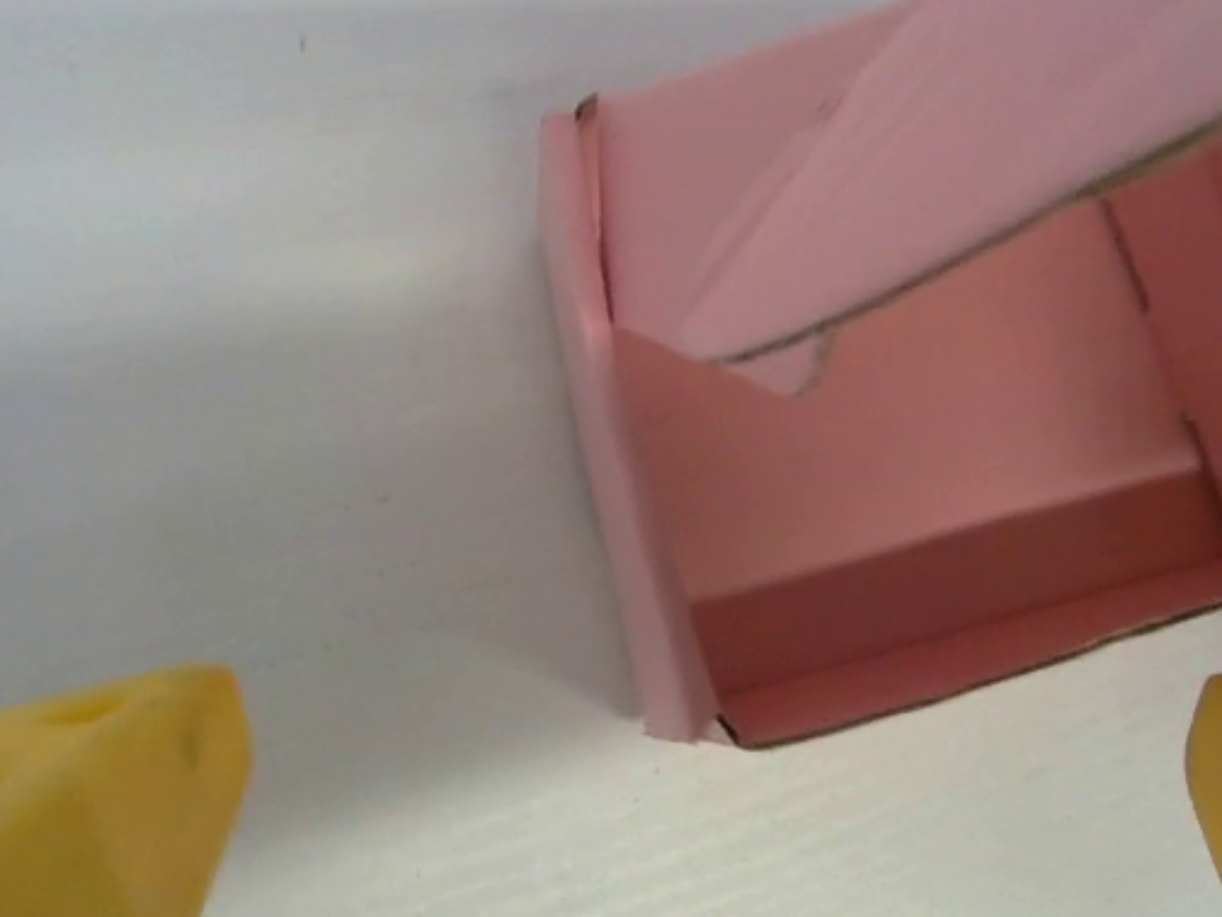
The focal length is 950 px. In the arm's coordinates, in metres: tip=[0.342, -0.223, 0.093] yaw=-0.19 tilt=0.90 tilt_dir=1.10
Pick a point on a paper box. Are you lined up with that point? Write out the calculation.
Paper box: at (958, 399)
Going straight down, the gripper lands at: (568, 736)
Error right in the image ≈ 0.082 m
Error up in the image ≈ 0.070 m
Image right, in the arm's axes = (cos(yaw), sin(yaw)) = (cos(-0.19), sin(-0.19)) = (0.982, -0.189)
Image up, in the arm's axes = (-sin(yaw), cos(yaw)) = (0.189, 0.982)
Move = error right * image right + error up * image up = 0.082 * (0.982, -0.189) + 0.070 * (0.189, 0.982) = (0.094, 0.053) m
Target = tip + move = (0.342, -0.223) + (0.094, 0.053) = (0.436, -0.170) m
Length of the move = sqrt(0.094^2 + 0.053^2) = 0.108 m
Lined up (within 0.02 m)? 0.108 >= 0.02, so no
